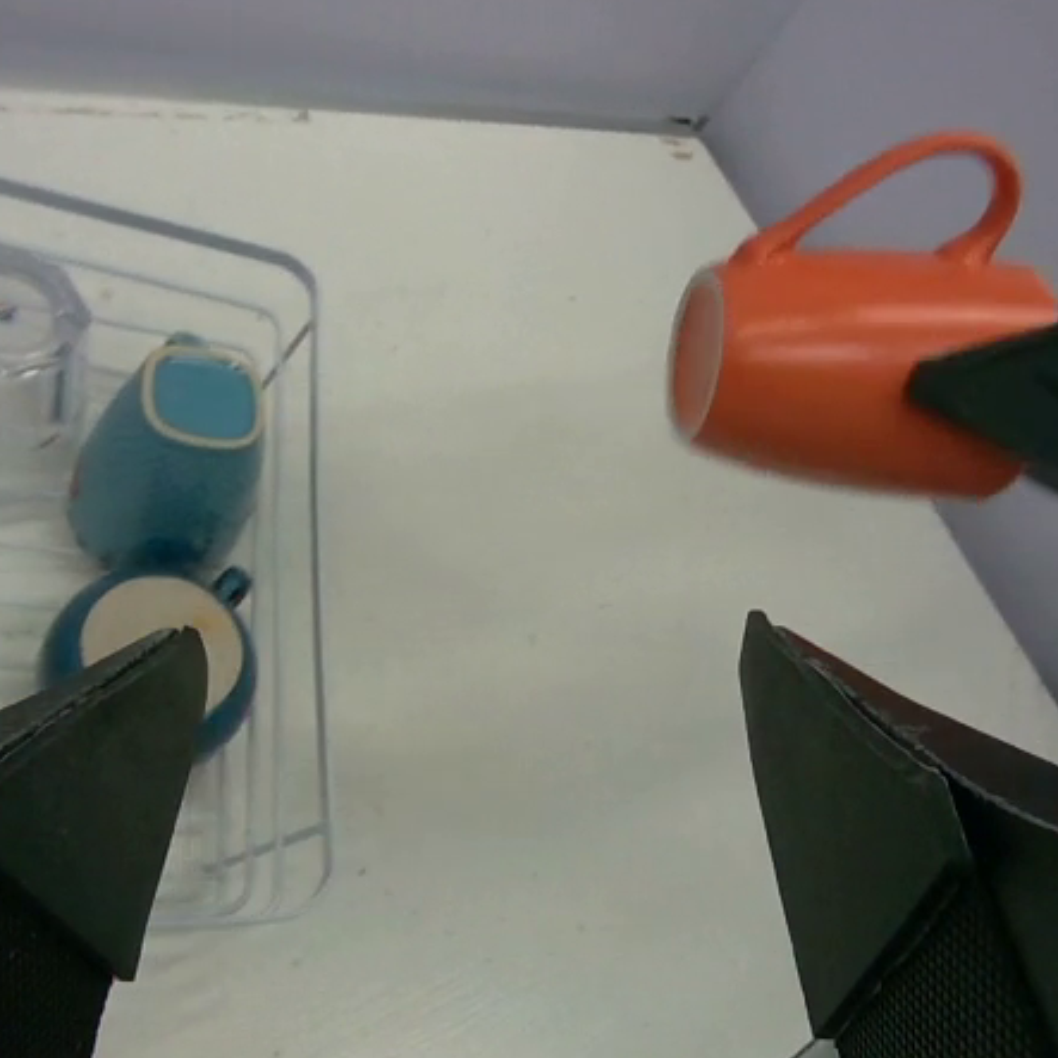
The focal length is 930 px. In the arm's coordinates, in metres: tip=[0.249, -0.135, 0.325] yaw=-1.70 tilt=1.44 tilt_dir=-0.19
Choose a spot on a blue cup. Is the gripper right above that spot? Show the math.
Blue cup: at (170, 450)
Going straight down, the gripper lands at: (154, 972)
Offset right in the image ≈ -0.047 m
Offset up in the image ≈ 0.173 m
Image right, in the arm's axes = (cos(yaw), sin(yaw)) = (cos(-1.70), sin(-1.70)) = (-0.129, -0.992)
Image up, in the arm's axes = (-sin(yaw), cos(yaw)) = (0.992, -0.129)
Move = offset right × image right + offset up × image up = -0.047 × (-0.129, -0.992) + 0.173 × (0.992, -0.129) = (0.178, 0.024) m
Goal = tip + move = (0.249, -0.135) + (0.178, 0.024) = (0.427, -0.111) m
Length of the move = √(0.178² + 0.024²) = 0.180 m
Lined up (within 0.02 m)? 0.180 ≥ 0.02, so no
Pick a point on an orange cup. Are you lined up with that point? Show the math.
Orange cup: at (846, 366)
Going straight down, the gripper lands at: (154, 972)
Offset right in the image ≈ 0.128 m
Offset up in the image ≈ 0.138 m
Image right, in the arm's axes = (cos(yaw), sin(yaw)) = (cos(-1.70), sin(-1.70)) = (-0.129, -0.992)
Image up, in the arm's axes = (-sin(yaw), cos(yaw)) = (0.992, -0.129)
Move = offset right × image right + offset up × image up = 0.128 × (-0.129, -0.992) + 0.138 × (0.992, -0.129) = (0.120, -0.145) m
Goal = tip + move = (0.249, -0.135) + (0.120, -0.145) = (0.369, -0.280) m
Length of the move = √(0.120² + (-0.145)²) = 0.188 m
Lined up (within 0.02 m)? 0.188 ≥ 0.02, so no
